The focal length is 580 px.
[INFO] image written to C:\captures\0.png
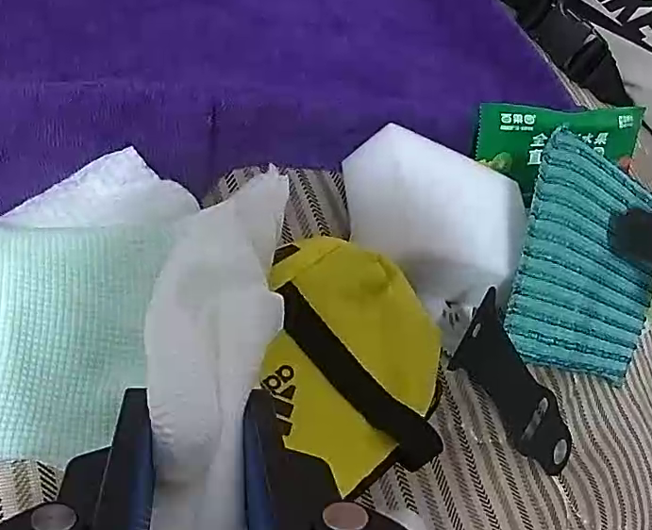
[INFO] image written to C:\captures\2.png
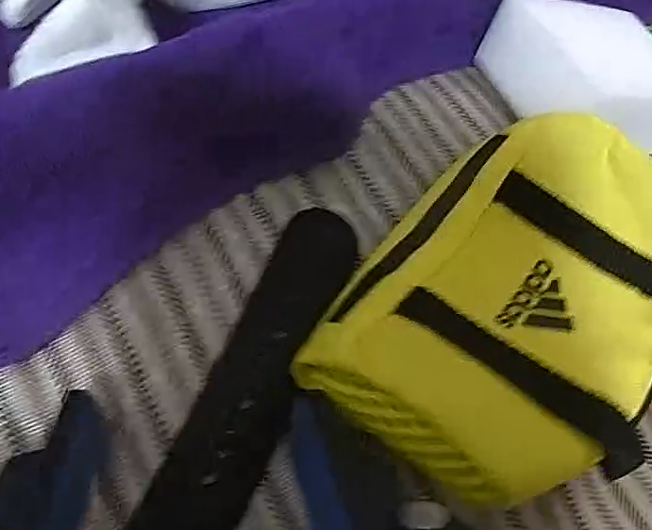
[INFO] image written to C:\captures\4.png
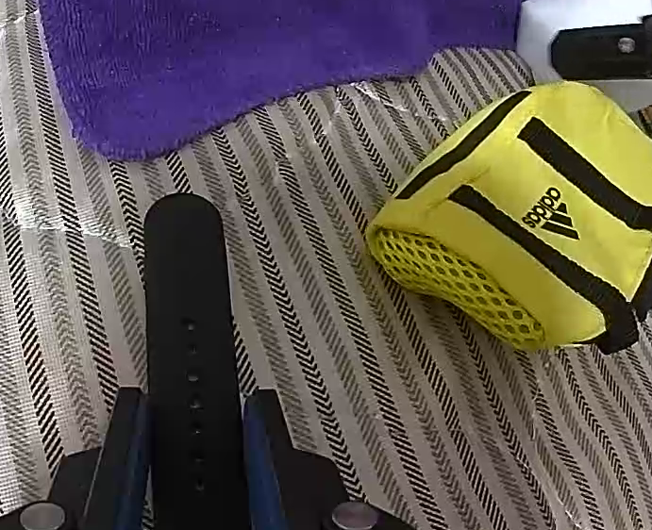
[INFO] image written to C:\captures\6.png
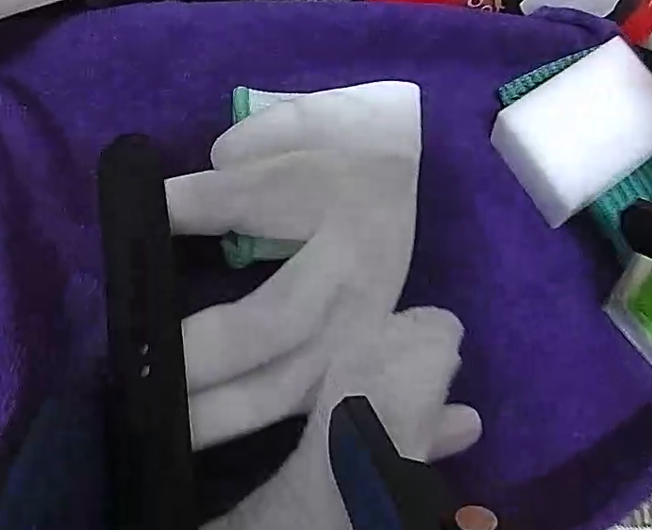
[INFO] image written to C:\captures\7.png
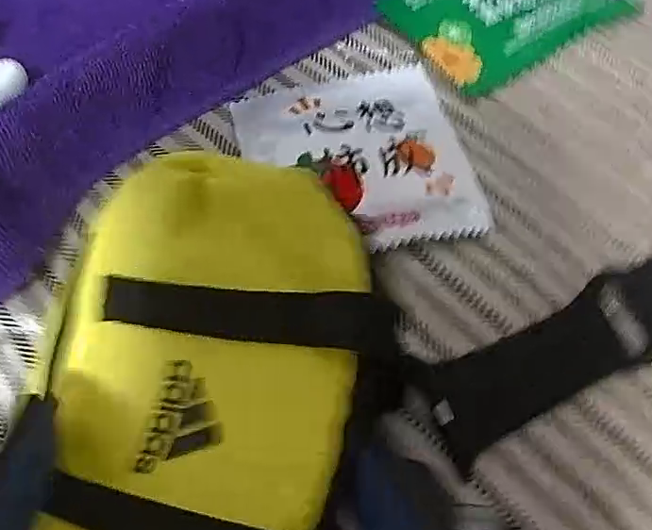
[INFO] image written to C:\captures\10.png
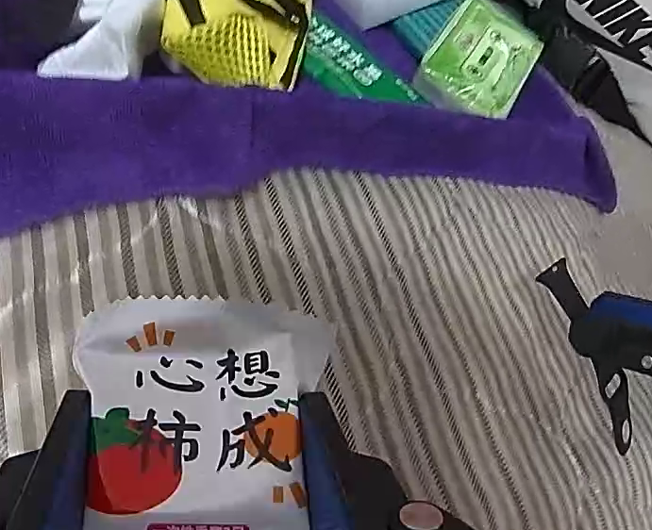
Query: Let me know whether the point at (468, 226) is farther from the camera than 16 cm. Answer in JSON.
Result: {"estimate": true}
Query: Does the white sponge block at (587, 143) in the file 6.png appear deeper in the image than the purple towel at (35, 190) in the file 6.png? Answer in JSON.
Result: {"estimate": true}
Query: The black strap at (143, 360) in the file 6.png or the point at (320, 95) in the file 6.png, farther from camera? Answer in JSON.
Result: {"estimate": "point at (320, 95) in the file 6.png"}
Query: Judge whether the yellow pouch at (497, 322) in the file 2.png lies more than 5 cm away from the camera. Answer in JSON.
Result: {"estimate": true}
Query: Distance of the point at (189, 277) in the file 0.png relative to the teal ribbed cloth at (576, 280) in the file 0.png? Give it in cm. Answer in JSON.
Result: {"estimate_cm": 16.2}
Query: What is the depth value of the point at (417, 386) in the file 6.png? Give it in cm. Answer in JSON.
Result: {"estimate_cm": 15.4}
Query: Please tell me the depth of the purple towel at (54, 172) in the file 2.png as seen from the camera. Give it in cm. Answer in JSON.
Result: {"estimate_cm": 11.5}
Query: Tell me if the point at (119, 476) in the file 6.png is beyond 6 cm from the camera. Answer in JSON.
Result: {"estimate": true}
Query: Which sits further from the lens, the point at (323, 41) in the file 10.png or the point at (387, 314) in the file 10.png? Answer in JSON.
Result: {"estimate": "point at (323, 41) in the file 10.png"}
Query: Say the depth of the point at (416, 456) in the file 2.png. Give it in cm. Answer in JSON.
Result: {"estimate_cm": 12.0}
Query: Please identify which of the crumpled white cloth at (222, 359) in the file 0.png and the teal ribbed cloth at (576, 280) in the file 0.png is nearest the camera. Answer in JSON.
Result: {"estimate": "crumpled white cloth"}
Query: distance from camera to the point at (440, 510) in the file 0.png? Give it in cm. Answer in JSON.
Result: {"estimate_cm": 18.7}
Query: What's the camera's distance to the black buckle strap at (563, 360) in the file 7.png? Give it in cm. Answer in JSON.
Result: {"estimate_cm": 13.8}
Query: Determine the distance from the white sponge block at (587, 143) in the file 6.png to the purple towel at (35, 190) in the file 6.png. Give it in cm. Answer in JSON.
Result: {"estimate_cm": 20.8}
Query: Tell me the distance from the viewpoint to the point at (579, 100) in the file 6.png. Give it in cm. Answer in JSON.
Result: {"estimate_cm": 22.4}
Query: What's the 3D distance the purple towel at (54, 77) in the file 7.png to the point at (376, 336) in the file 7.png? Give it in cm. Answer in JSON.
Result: {"estimate_cm": 10.2}
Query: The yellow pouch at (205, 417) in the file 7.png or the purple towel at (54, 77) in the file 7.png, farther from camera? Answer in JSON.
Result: {"estimate": "purple towel"}
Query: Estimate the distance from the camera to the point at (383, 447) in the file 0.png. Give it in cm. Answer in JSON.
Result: {"estimate_cm": 15.6}
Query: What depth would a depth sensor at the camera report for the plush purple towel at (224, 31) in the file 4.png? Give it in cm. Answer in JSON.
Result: {"estimate_cm": 15.6}
